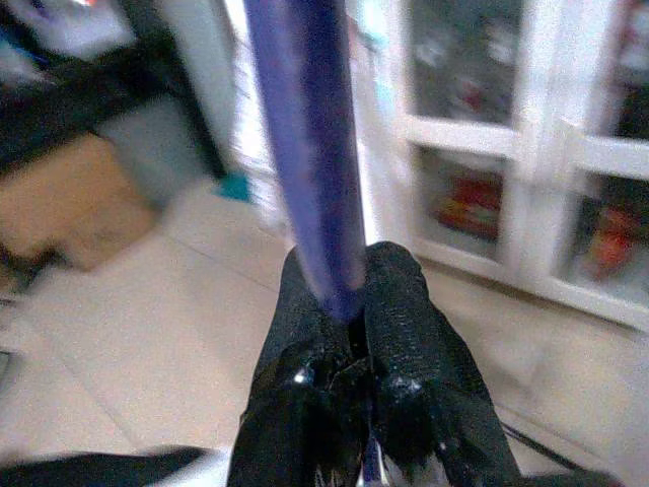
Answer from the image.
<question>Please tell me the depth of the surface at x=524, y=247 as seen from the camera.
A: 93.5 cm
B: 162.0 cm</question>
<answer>A</answer>
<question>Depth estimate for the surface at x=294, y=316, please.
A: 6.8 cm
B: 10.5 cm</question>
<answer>A</answer>
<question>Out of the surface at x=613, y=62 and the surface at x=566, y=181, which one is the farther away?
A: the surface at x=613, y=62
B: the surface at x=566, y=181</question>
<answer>B</answer>
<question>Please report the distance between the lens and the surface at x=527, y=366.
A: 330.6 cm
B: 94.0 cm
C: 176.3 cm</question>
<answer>B</answer>
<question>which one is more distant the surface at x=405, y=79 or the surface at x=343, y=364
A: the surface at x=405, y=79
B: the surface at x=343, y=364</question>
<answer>A</answer>
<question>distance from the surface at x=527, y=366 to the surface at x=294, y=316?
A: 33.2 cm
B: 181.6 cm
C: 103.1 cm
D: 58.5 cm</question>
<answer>C</answer>
